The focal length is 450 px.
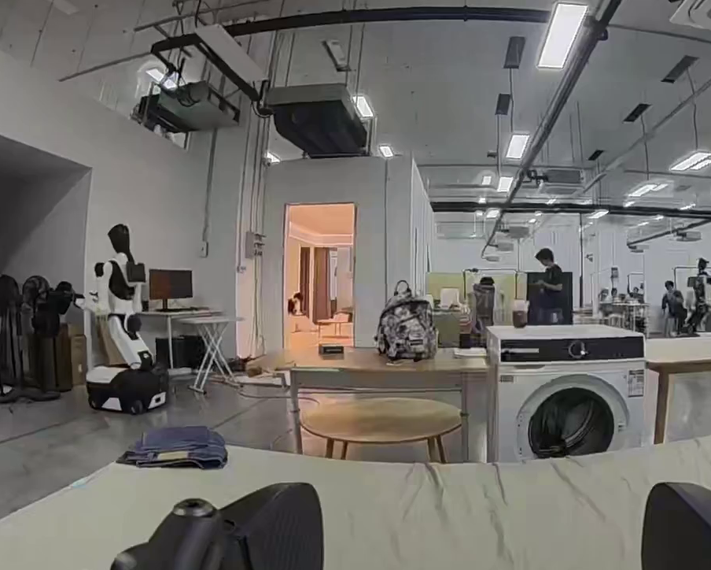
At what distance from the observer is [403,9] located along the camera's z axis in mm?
4024

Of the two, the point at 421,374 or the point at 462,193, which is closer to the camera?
the point at 421,374

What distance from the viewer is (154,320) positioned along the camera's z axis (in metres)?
5.577

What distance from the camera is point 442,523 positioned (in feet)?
2.536

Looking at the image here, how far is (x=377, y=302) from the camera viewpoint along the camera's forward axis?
6.728 meters

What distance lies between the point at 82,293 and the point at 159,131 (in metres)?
2.837

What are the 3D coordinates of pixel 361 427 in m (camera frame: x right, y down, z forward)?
(0.008, 0.627, 1.931)

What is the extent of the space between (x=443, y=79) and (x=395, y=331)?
304.63 inches

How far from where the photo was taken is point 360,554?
68.1cm

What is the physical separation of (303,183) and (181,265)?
227.2 cm

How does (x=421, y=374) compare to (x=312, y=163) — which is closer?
(x=421, y=374)

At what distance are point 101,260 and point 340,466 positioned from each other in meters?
4.843

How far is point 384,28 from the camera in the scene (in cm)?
676.1

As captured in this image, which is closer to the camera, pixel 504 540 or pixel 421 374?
pixel 504 540

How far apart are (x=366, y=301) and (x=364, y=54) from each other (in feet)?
14.687

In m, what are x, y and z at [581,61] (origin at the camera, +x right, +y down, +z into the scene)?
(2.432, -2.606, 4.227)

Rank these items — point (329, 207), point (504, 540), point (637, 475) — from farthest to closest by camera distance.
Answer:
point (329, 207), point (637, 475), point (504, 540)

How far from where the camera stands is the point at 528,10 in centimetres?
372.5

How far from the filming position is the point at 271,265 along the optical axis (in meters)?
7.060

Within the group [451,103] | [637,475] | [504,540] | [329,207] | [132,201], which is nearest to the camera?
[504,540]

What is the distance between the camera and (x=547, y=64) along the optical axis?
4065 millimetres

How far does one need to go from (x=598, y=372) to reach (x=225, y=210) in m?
5.917

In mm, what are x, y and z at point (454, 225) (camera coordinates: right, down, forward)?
(1931, -1177, 8617)
